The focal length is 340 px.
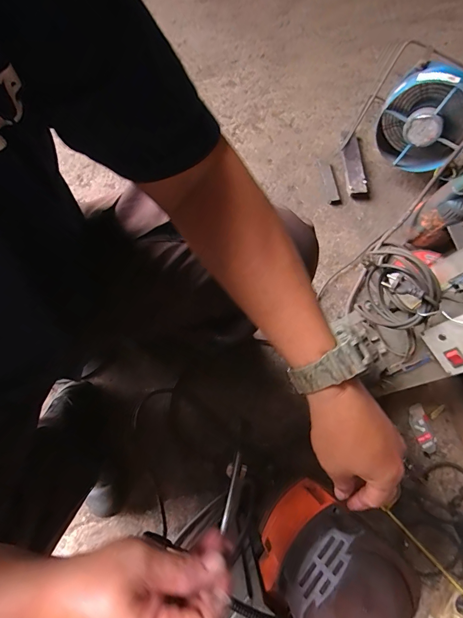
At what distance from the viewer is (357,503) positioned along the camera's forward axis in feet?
1.133

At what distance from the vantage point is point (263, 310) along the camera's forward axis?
306 millimetres

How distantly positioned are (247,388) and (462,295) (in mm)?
476

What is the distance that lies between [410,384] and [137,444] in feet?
1.947

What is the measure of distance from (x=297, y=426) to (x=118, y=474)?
0.406 m

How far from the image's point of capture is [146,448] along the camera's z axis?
2.478 feet

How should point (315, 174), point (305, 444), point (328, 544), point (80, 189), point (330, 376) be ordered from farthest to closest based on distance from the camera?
1. point (315, 174)
2. point (305, 444)
3. point (80, 189)
4. point (328, 544)
5. point (330, 376)

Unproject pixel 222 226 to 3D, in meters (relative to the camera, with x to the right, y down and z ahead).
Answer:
(-0.007, -0.069, 0.287)

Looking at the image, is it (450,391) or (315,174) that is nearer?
(450,391)

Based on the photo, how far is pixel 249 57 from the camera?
974 millimetres

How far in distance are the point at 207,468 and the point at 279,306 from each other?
58.9cm

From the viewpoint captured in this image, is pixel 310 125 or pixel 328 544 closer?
pixel 328 544

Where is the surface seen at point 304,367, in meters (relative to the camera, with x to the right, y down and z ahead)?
(0.064, 0.051, 0.298)

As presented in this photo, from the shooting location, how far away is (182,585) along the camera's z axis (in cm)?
25.1

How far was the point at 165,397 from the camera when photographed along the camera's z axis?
0.796 m

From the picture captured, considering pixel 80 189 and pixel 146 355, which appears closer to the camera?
pixel 80 189

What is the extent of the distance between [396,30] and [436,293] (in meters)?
0.899

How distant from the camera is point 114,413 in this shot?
30.54 inches

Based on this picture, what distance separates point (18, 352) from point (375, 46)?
3.792 ft

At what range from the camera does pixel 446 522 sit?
2.517 feet

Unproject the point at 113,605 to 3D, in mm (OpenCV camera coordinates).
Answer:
(-81, 202, 232)

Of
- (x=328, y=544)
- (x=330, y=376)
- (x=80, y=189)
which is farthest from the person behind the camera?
(x=80, y=189)

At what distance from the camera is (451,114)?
835 mm
